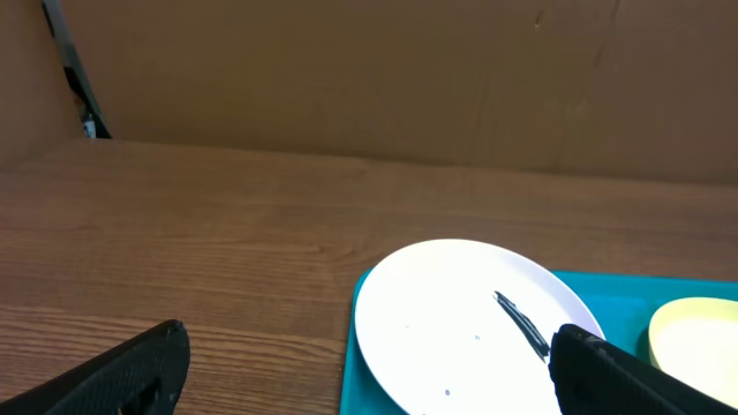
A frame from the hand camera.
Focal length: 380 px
Measured from the camera, the point at (655, 138) is 0.567 m away.
In camera coordinates, the point at (518, 61) has a depth of 0.518 m.
The range offset of the point at (318, 138) beyond the point at (566, 364) is 0.520 m.
